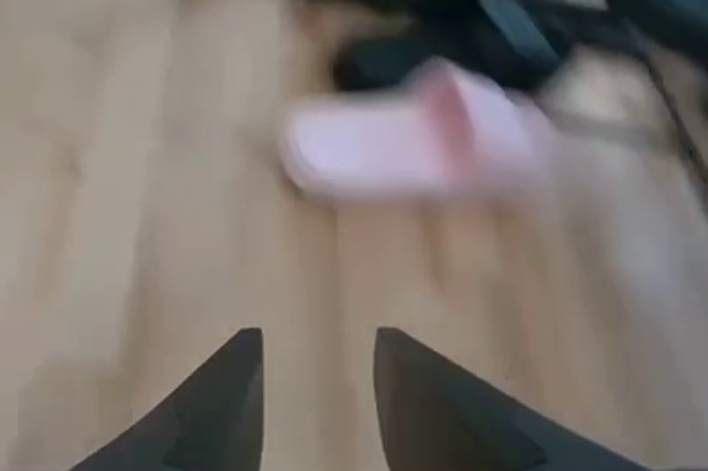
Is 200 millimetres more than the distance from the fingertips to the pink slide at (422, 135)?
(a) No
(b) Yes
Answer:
a
